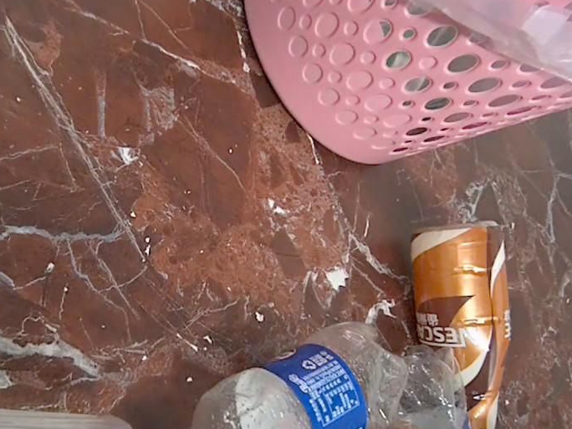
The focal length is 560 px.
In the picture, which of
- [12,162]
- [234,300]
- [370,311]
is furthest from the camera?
[370,311]

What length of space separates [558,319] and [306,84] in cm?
37.2

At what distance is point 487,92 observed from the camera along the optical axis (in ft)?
1.148

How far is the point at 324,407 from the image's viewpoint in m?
0.288

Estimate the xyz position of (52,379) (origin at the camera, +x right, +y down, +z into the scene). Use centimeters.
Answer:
(-11.2, 7.4, 25.0)

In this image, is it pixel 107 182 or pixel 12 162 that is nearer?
pixel 12 162

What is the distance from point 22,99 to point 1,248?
0.249ft

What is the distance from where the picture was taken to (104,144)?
0.303m

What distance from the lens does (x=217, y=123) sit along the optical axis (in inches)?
14.36

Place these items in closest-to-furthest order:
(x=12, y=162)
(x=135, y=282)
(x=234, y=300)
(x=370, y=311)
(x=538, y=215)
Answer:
(x=12, y=162)
(x=135, y=282)
(x=234, y=300)
(x=370, y=311)
(x=538, y=215)

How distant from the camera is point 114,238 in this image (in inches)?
11.53

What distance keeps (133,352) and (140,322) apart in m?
0.016

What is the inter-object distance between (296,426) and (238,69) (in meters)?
0.223

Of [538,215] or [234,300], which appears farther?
[538,215]

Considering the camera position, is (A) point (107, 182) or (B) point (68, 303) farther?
(A) point (107, 182)

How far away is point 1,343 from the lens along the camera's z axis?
23.6cm

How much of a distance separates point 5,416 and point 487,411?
0.339 m

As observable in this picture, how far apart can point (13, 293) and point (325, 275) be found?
0.217 metres

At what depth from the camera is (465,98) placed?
13.98 inches

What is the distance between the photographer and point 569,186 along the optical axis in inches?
27.44

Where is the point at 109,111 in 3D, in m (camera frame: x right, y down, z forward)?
(-0.101, -0.054, 0.311)

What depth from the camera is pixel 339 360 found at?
31.3cm

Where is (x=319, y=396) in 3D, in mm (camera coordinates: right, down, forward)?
(14, 86, 289)
